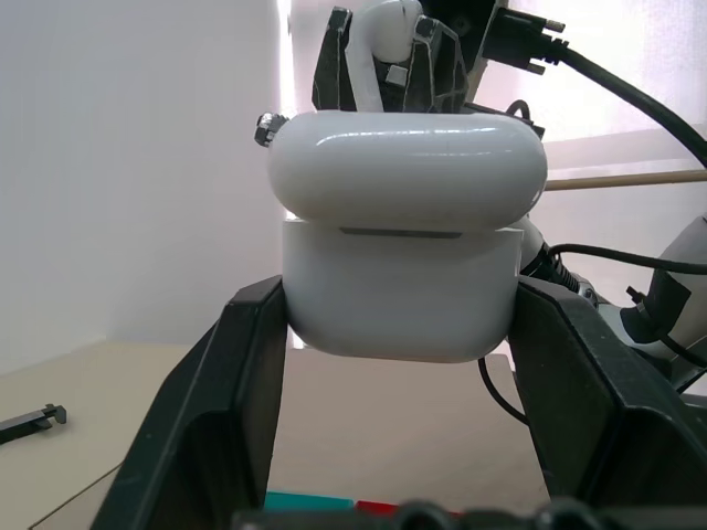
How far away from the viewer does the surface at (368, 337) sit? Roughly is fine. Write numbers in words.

Ninety millimetres.

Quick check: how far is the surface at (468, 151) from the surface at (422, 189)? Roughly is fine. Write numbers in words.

Nine millimetres.

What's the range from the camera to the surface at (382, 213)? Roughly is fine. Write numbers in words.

Seventy-five millimetres.

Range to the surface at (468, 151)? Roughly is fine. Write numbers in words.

Sixty-nine millimetres.

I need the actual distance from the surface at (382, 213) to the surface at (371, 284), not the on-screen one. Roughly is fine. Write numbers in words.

Eighteen millimetres.

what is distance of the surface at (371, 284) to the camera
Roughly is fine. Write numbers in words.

Eighty-seven millimetres.

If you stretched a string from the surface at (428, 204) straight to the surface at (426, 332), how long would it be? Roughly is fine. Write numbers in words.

Twenty-nine millimetres.

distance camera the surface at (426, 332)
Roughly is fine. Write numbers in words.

Eighty-eight millimetres.

